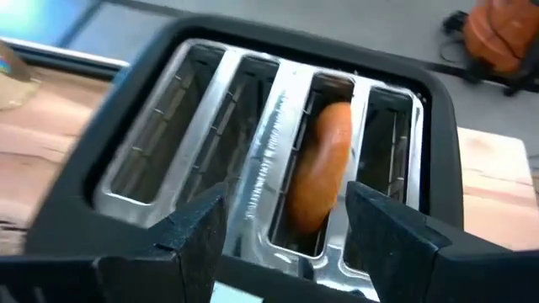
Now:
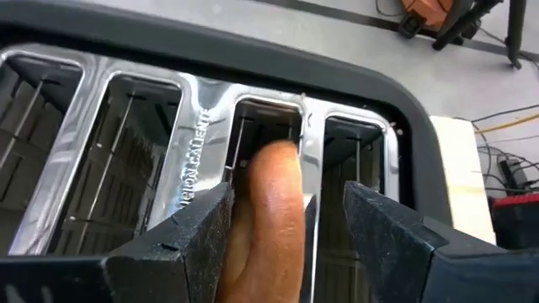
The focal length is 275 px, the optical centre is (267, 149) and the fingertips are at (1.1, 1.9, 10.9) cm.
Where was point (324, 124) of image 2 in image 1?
[369, 93]
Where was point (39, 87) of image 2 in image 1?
[194, 65]
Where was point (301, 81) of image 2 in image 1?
[356, 62]
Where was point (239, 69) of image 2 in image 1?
[317, 54]
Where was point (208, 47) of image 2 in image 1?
[299, 42]
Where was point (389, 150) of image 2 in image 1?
[415, 111]
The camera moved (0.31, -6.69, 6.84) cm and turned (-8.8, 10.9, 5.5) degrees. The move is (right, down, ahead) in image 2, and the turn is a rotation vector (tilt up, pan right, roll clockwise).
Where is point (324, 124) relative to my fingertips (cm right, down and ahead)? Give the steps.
Match in image 1: (369, 93)
Lens distortion: small
Without the rotation = (369, 93) rotated by (8.8, -10.9, -5.5) degrees = (308, 44)
Parallax in y = 44 - 124 = -80 px
Pixels from centre = 44 - 149 = -105 px
Depth = (focal length * move down - pixels from centre * move ahead) / parallax = (275 * (-6.69) - (-105) * 6.84) / (-80) = (-1839.75 - (-718.2)) / (-80) = -1121.55 / (-80) = 14.0 cm
Right of the camera = (x - centre x) * depth / focal length = (324 - 267) * 14.0 / 275 = 2.9 cm
Down from the camera = (y - centre y) * depth / focal length = (124 - 149) * 14.0 / 275 = -1.3 cm
Offset = (right, down, depth) - fingertips = (2.9, -1.3, 14.0) - (1.1, 1.9, 10.9) = (1.8, -3.2, 3.1) cm
Would closing now pinch that exact spot? no
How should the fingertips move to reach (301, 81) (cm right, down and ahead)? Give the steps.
Match in image 1: (356, 62)
Lens distortion: small
Without the rotation = (356, 62) rotated by (8.8, -10.9, -5.5) degrees = (294, 11)
Parallax in y = 11 - 81 = -70 px
Pixels from centre = 11 - 149 = -138 px
Depth = (focal length * move down - pixels from centre * move ahead) / parallax = (275 * (-6.69) - (-138) * 6.84) / (-70) = (-1839.75 - (-943.92)) / (-70) = -895.83 / (-70) = 12.8 cm
Right of the camera = (x - centre x) * depth / focal length = (301 - 267) * 12.8 / 275 = 1.6 cm
Down from the camera = (y - centre y) * depth / focal length = (81 - 149) * 12.8 / 275 = -3.2 cm
Offset = (right, down, depth) - fingertips = (1.6, -3.2, 12.8) - (1.1, 1.9, 10.9) = (0.5, -5.1, 1.9) cm
Would closing now pinch that exact spot? no
